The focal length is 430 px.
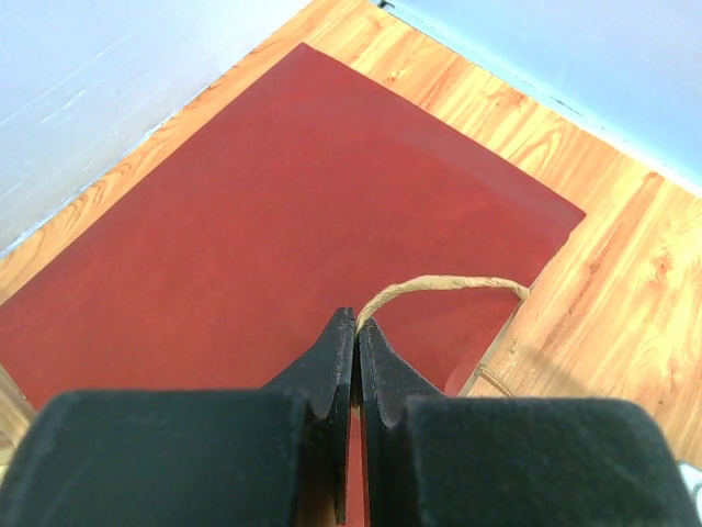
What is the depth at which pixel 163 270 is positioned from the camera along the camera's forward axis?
0.385 m

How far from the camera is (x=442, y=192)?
16.62 inches

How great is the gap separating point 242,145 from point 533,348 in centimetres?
34.5

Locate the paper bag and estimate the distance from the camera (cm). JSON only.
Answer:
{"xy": [274, 220], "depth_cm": 40.7}

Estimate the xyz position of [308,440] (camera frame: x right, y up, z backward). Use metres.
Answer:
(-0.005, -0.017, -0.043)

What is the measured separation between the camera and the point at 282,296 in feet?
1.245

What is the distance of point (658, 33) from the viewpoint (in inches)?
16.91

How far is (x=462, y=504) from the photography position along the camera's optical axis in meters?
0.030

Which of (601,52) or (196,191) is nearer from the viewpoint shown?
(196,191)

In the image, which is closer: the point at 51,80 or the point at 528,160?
the point at 51,80

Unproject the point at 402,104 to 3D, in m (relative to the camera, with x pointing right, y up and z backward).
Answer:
(0.049, 0.178, -0.469)

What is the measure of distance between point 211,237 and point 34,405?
0.195 meters

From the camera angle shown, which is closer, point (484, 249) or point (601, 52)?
point (484, 249)

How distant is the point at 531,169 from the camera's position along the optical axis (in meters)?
0.456

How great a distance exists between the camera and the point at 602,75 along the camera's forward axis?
1.625 feet

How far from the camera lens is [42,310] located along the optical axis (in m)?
0.372

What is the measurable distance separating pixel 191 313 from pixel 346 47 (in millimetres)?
356

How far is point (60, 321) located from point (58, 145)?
0.155 meters
